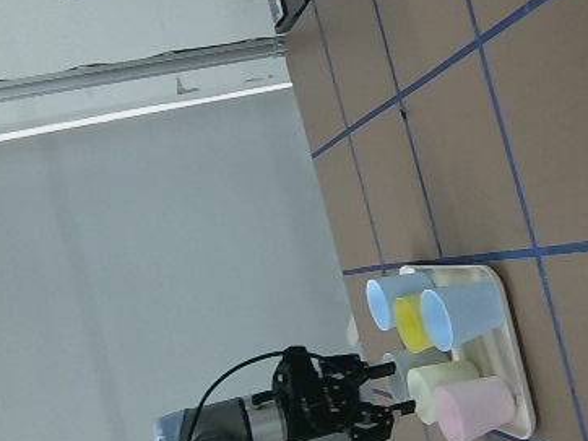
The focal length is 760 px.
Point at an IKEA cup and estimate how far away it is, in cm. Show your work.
Pixel: (476, 407)
Opposite edges: (440, 421), (508, 386)
Apparent size = √((508 − 440)² + (421 − 386)²) = 76 px
Physical size ≈ 9.6 cm
Depth = focal length × physical size / apparent size = 760 × 9.6 / 76 = 96.0 cm
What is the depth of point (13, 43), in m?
2.497
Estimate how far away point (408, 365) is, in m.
1.082
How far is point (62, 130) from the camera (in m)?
2.544
